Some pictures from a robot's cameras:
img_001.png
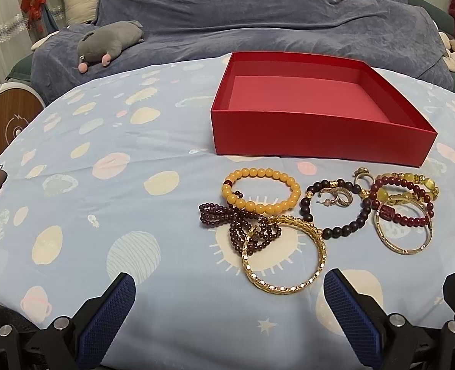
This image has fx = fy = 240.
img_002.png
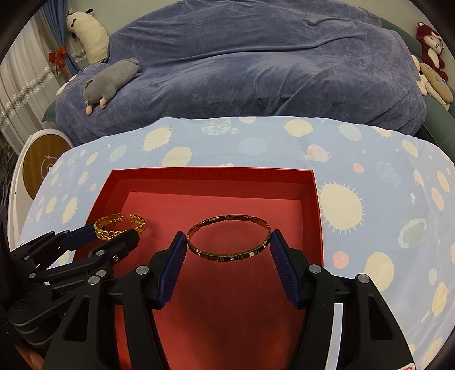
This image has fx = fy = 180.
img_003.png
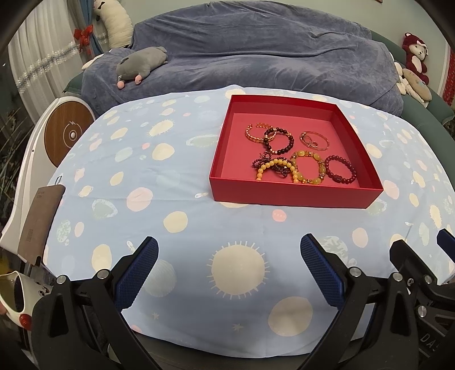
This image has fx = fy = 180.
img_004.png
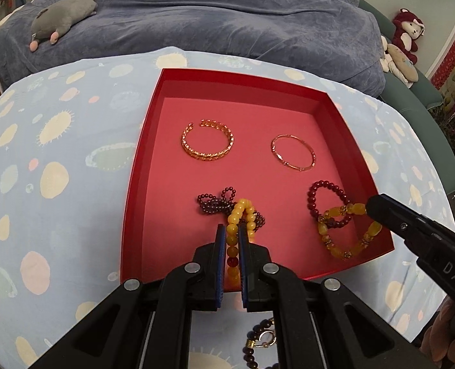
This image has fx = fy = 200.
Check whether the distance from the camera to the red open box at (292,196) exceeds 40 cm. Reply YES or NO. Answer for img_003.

NO

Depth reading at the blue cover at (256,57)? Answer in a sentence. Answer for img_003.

The blue cover at (256,57) is at a depth of 88.6 cm.

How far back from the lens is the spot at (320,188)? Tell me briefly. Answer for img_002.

The camera depth at the spot at (320,188) is 19.2 cm.

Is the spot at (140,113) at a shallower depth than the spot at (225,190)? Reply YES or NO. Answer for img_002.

NO

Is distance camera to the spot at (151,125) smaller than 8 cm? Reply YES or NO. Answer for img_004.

NO

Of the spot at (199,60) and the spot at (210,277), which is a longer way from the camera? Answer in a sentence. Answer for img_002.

Of the spot at (199,60) and the spot at (210,277), the one farther from the camera is the spot at (199,60).

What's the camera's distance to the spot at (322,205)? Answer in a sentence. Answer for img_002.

The spot at (322,205) appears at a camera distance of 17.9 cm.

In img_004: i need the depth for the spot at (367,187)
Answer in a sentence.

Along the camera's viewing axis, the spot at (367,187) is 19.0 cm out.

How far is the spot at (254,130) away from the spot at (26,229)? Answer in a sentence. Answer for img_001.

From the spot at (254,130) to the spot at (26,229) it is 27.0 cm.

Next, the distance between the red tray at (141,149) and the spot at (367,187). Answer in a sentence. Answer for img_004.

A straight line from the red tray at (141,149) to the spot at (367,187) would be 24.0 cm long.

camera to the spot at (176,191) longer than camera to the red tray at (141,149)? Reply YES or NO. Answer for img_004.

YES

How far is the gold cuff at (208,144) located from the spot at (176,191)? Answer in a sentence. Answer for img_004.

The distance separating the gold cuff at (208,144) and the spot at (176,191) is roughly 6.8 cm.

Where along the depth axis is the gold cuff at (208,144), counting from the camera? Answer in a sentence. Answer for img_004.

The distance between the lens and the gold cuff at (208,144) is 22.2 cm.

